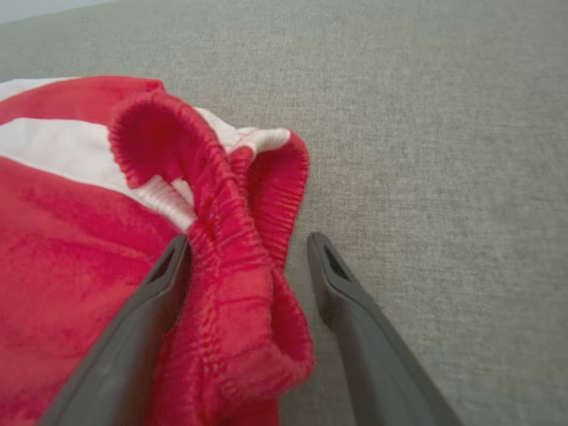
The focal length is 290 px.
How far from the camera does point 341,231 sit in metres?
0.106

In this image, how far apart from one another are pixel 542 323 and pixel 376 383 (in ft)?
0.199

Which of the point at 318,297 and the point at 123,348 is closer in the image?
the point at 123,348

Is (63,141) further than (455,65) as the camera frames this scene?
No

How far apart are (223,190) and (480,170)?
9.5cm

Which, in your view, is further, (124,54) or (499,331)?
(124,54)

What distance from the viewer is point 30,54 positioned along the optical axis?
24.0cm

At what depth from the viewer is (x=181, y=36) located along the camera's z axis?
20.6 centimetres

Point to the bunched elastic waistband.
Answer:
[235,307]

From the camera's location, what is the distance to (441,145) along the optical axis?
0.400ft

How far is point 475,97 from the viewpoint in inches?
5.34

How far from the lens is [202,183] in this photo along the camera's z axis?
3.66 inches

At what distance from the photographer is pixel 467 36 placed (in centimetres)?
16.4

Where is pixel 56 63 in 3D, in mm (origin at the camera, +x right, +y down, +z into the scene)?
(-177, -118, 216)

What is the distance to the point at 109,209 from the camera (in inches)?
4.03

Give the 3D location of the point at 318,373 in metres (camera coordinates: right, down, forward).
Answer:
(0.010, 0.047, 0.083)

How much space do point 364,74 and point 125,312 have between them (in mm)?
148

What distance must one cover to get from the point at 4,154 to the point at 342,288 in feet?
0.475
